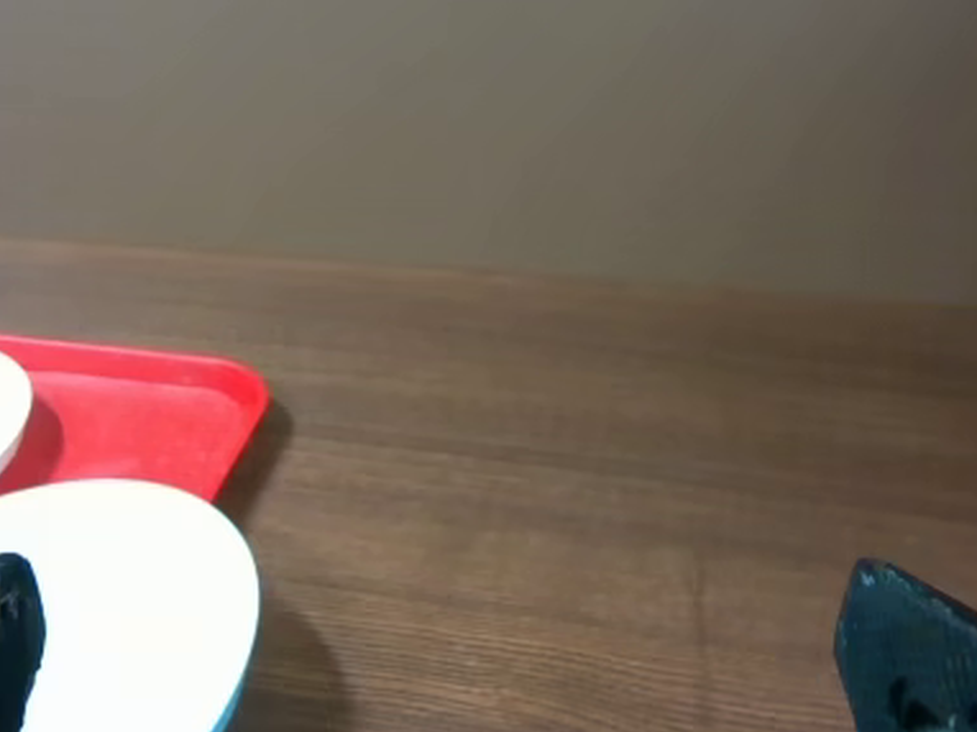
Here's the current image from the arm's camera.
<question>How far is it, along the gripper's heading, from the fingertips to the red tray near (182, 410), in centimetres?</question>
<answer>Depth-wise, along the approach, the red tray near (182, 410) lies in front of the fingers by 31 centimetres.</answer>
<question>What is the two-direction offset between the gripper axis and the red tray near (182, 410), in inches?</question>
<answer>In the gripper's frame, pointing the fingers straight at the red tray near (182, 410) calls for a shift of 6 inches to the left and 7 inches down.</answer>
